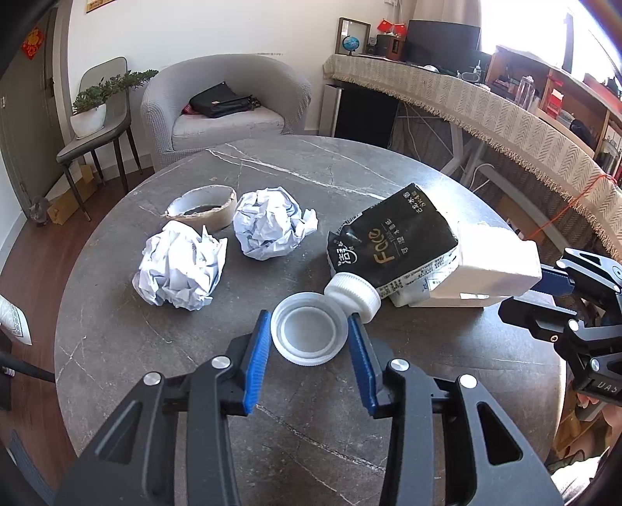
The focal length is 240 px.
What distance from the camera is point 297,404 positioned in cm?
10.1

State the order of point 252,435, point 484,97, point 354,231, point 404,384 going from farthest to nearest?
point 484,97
point 354,231
point 252,435
point 404,384

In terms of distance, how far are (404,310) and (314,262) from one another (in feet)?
0.227

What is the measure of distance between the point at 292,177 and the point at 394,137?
1.612 meters

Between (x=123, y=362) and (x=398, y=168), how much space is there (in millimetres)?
348

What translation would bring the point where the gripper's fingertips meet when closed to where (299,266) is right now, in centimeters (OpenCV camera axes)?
(-0.6, -3.0, 3.0)

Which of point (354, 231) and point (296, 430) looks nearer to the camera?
point (296, 430)

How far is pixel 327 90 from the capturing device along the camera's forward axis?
1.264 m

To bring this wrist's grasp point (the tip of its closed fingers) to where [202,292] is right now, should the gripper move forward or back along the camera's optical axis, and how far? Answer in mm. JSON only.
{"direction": "back", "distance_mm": 19}

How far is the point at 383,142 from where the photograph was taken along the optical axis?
1.498m

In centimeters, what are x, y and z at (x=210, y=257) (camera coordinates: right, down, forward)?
(-5.3, -0.1, 12.2)

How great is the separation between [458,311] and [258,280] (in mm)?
142

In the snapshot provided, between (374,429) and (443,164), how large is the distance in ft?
4.892

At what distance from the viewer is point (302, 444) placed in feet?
0.285

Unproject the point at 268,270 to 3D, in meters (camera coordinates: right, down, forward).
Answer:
(-0.026, 0.008, 0.155)

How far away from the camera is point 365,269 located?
12.3cm

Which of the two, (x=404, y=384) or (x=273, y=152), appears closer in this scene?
(x=404, y=384)

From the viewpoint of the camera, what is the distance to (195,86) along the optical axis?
0.935m

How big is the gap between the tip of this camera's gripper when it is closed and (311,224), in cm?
5.8

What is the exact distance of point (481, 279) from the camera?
0.105 meters

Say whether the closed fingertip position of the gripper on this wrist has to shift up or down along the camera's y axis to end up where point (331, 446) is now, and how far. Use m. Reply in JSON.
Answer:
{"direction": "down", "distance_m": 0.054}

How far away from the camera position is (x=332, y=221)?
0.641 feet

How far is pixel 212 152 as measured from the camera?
26.9 centimetres

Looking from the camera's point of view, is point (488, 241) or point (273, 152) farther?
point (273, 152)

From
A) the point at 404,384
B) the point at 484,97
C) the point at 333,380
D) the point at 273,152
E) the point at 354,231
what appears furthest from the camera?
the point at 484,97

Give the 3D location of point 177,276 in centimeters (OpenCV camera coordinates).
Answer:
(-6.9, 1.0, 11.1)

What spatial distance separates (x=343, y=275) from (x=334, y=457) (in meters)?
0.093
